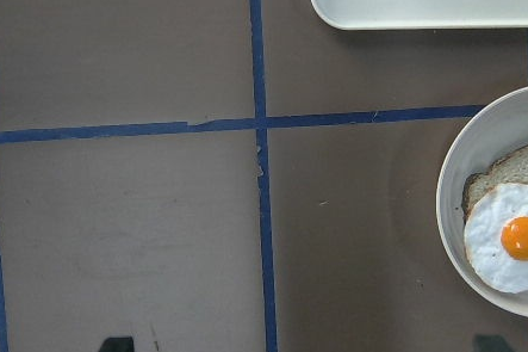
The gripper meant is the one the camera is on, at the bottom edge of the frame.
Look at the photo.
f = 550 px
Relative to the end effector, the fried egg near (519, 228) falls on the right.
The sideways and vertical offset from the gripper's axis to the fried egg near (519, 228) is 20.3 centimetres right and 3.9 centimetres down.
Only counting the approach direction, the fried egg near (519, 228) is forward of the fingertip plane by 29.6 centimetres.
